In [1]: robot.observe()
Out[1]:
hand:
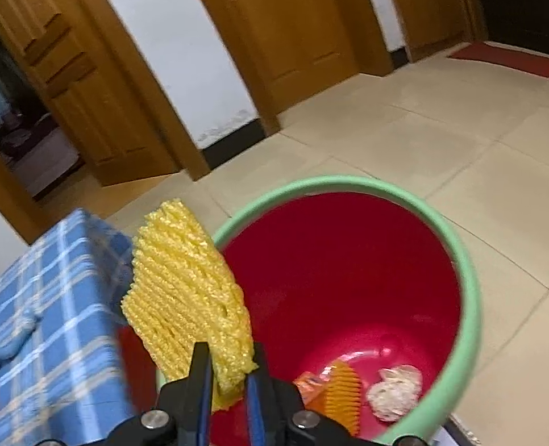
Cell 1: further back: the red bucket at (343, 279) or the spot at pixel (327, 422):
The red bucket at (343, 279).
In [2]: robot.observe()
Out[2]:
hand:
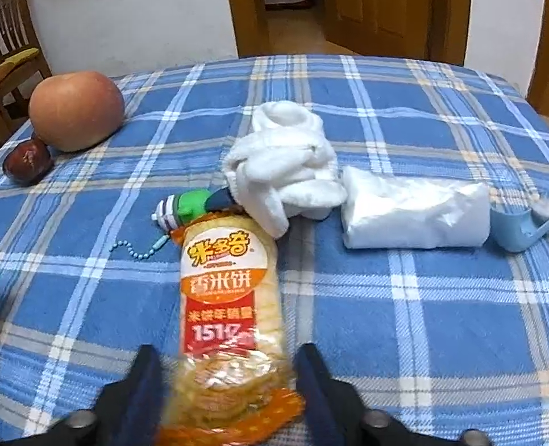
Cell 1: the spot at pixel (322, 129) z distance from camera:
1.680 metres.
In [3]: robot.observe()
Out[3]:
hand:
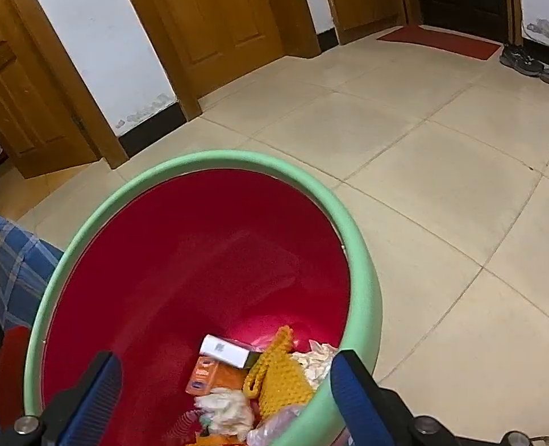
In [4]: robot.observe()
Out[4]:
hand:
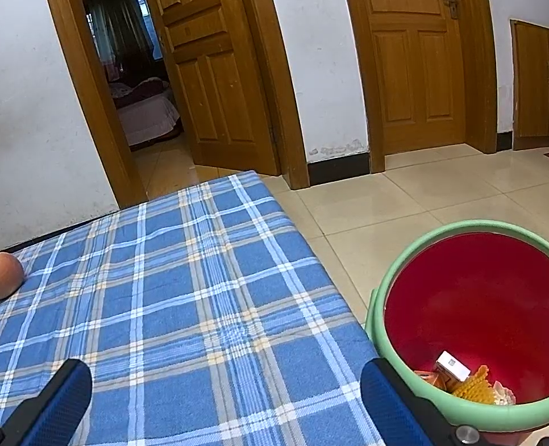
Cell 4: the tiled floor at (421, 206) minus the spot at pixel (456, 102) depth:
-0.488 metres.
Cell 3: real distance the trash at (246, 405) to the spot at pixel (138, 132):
1.525 metres.
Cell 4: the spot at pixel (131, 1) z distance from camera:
3.308 metres.
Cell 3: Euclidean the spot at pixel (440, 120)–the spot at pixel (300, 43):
1.146 metres.
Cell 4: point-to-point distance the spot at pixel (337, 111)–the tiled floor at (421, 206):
0.610 metres.
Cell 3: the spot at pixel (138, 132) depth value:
1.558 metres.
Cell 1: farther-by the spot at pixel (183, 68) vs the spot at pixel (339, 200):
1.162 metres.
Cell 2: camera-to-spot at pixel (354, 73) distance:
0.296 metres.
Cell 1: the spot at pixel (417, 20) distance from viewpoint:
1.914 metres.
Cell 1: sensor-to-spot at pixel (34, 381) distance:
0.232 metres.
